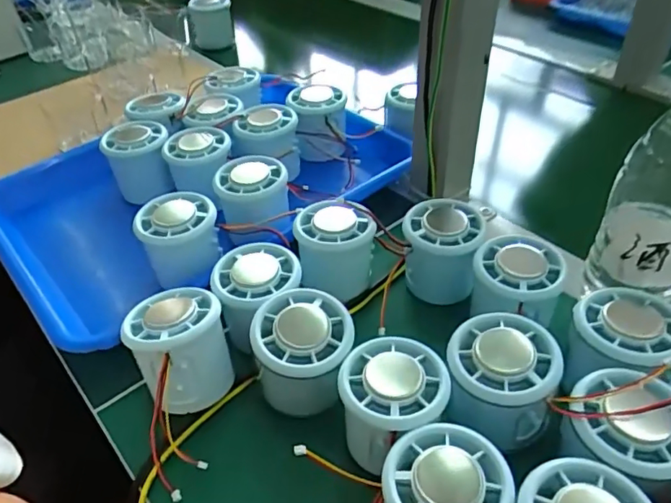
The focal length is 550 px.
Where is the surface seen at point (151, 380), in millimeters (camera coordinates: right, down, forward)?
(-106, 74, 317)

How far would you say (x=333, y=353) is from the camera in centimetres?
29.7

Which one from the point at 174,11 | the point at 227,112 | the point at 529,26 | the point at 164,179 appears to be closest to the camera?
the point at 164,179

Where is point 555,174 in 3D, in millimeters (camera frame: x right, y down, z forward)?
(415, -147, 1039)

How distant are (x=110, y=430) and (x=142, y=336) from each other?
7.4cm

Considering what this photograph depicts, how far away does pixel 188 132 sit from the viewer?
470mm

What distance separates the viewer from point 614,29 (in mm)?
767

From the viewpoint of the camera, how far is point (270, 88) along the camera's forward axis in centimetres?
54.3

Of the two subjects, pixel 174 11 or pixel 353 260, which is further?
pixel 174 11

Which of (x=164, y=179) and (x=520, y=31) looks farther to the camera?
(x=520, y=31)

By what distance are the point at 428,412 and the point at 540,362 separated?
67mm

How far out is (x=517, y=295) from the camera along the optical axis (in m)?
0.326

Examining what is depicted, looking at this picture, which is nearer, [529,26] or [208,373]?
[208,373]

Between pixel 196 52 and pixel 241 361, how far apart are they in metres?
0.520

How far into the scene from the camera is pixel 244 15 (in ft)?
3.582

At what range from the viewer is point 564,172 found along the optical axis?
1.016m

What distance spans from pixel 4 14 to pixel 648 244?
82.0 cm

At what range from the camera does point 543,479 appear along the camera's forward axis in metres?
0.243

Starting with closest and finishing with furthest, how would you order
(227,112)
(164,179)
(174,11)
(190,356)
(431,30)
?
(190,356) < (431,30) < (164,179) < (227,112) < (174,11)

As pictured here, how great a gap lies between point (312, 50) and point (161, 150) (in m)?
0.656

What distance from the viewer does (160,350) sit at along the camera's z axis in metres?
0.299

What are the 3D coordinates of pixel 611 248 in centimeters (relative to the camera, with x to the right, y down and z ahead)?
(16.8, -0.2, 33.5)

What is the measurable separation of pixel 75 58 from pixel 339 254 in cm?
57.2
